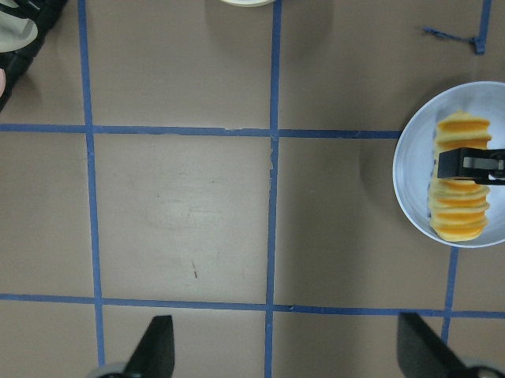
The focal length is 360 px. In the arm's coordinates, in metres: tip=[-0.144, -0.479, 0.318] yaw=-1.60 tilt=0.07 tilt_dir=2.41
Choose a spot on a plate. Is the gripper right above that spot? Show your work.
Plate: pixel (410, 173)
Where the gripper would land: (275, 193)
Gap right in the picture ≈ 0.170 m
Gap up in the picture ≈ 0.028 m
Picture right, in the arm's axes = (cos(yaw), sin(yaw)) = (cos(-1.60), sin(-1.60)) = (-0.029, -1.000)
Picture up, in the arm's axes = (-sin(yaw), cos(yaw)) = (1.000, -0.029)
Move = gap right × picture right + gap up × picture up = 0.170 × (-0.029, -1.000) + 0.028 × (1.000, -0.029) = (0.023, -0.171) m
Target = tip + move = (-0.144, -0.479) + (0.023, -0.171) = (-0.121, -0.650) m
Length of the move = √(0.023² + (-0.171)²) = 0.173 m
Lined up (within 0.02 m)? 0.173 ≥ 0.02, so no
